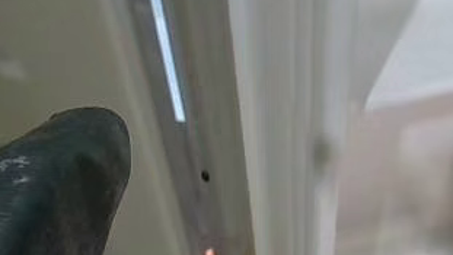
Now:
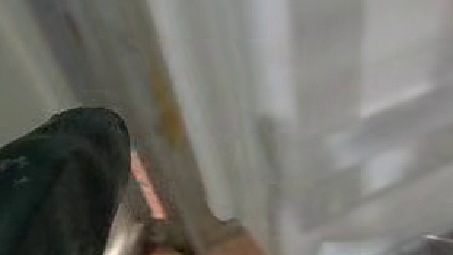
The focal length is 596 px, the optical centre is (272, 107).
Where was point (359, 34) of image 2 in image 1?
[373, 234]
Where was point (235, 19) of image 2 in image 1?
out of view
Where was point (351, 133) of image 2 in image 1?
out of view
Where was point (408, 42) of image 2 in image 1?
[406, 238]
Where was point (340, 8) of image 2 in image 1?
[362, 221]
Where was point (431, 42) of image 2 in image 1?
[422, 239]
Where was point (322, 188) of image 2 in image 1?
out of view
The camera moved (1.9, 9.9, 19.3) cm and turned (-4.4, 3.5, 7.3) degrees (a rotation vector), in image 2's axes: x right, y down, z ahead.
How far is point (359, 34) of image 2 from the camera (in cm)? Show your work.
In image 1: (373, 234)
Lens distortion: small
With the camera's turn undone = (373, 234) rotated by (4.4, -3.5, -7.3) degrees = (347, 175)
Disparity in y = 175 - 34 = 141 px
Pixels from centre = 175 - 107 = 68 px
Depth = (focal length · move down - pixels from centre · move ahead) / disparity = (596 · 9.9 - 68 · 19.3) / 141 = (5900.4 - 1312.4) / 141 = 4588 / 141 = 32.5 cm
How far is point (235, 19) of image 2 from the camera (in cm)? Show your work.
In image 1: out of view, so can't triangulate
Depth ≈ 19.0 cm
